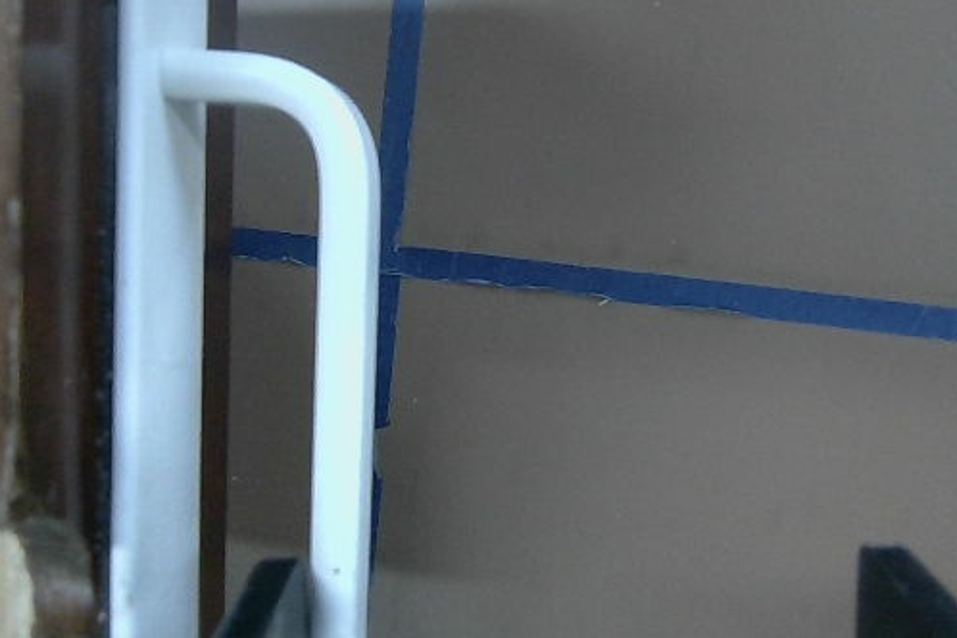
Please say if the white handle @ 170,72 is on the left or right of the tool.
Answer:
left
